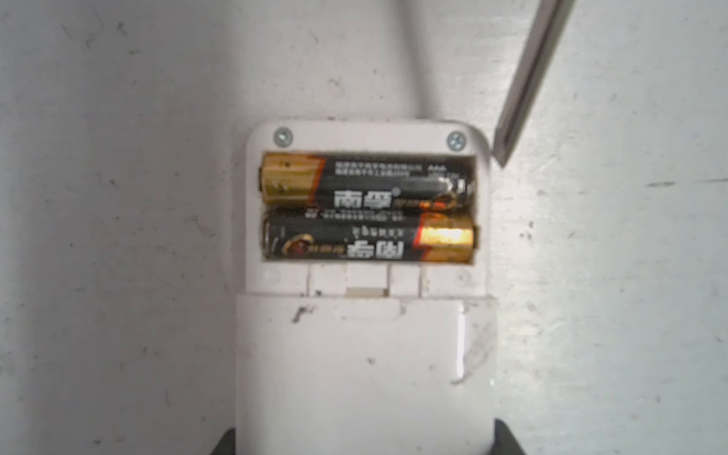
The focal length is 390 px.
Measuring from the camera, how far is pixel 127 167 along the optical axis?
0.093m

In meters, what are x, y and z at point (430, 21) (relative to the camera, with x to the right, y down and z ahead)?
(0.016, -0.046, 0.094)

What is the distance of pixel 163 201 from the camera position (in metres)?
0.094

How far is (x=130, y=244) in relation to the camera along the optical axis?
0.310ft

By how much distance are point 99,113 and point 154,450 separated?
0.080m

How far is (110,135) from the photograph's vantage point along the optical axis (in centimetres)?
9.3

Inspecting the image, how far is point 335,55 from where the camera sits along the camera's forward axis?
0.308 ft

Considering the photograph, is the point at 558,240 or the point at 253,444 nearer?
the point at 253,444

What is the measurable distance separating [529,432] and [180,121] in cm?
11.1

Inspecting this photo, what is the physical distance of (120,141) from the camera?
0.305ft

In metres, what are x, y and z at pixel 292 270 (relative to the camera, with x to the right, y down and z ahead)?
(-0.015, 0.008, 0.079)

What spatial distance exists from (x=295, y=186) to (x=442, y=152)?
32mm

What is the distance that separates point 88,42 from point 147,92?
0.019 metres

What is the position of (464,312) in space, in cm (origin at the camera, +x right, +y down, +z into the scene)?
(2.0, 1.6, 8.0)

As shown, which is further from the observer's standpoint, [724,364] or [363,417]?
[724,364]

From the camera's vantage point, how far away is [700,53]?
98mm

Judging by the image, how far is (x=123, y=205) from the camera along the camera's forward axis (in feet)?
0.308

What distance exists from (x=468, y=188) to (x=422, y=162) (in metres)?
0.011

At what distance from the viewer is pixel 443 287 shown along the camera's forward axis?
0.081 m

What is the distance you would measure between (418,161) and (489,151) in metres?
0.016
